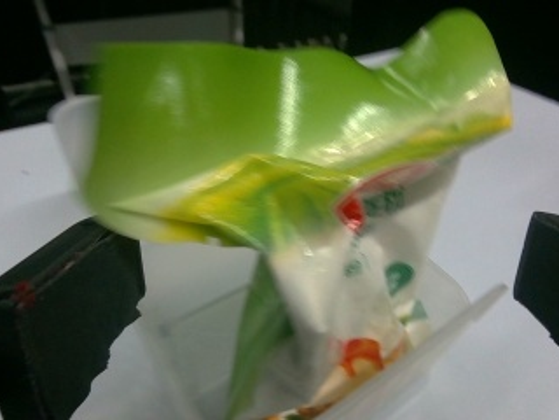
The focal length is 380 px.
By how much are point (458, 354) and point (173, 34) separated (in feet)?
5.888

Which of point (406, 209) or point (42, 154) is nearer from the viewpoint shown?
point (406, 209)

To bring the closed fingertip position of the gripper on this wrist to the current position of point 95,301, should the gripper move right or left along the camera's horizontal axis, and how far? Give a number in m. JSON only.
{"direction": "left", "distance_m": 0.047}

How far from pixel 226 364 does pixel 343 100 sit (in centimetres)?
16.1

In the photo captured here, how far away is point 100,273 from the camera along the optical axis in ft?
0.228

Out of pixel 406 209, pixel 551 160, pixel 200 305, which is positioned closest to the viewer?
pixel 406 209

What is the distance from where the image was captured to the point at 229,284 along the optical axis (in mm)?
248

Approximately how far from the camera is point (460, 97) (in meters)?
0.116

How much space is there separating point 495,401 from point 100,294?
21.5 centimetres

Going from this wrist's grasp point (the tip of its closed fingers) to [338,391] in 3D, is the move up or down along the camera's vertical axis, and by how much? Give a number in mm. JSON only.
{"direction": "down", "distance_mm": 51}

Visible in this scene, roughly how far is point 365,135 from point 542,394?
7.83 inches

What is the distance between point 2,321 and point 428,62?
12.6 cm

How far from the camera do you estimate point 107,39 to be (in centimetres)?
155.9

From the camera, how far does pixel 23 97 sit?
175.2 centimetres

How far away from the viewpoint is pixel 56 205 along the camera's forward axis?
305 mm

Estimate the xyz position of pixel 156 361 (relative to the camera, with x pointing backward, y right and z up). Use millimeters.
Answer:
(-209, -67, -83)

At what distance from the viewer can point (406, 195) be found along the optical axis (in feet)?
0.453

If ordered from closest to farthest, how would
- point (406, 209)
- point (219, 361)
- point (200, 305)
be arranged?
point (406, 209) → point (219, 361) → point (200, 305)

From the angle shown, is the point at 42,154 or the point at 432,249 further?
the point at 42,154

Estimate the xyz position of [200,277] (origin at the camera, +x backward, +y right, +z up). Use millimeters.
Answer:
(-252, -52, -44)

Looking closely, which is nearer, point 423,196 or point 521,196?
point 423,196

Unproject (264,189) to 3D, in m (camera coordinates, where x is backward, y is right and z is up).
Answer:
(-0.090, -0.003, 0.005)

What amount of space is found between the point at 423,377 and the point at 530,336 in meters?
0.080

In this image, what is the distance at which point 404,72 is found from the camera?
0.387 ft

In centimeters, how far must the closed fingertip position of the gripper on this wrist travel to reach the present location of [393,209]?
3.9

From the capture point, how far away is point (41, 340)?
57mm

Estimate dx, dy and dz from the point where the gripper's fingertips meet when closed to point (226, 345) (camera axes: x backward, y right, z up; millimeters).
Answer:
(-103, -44, -69)
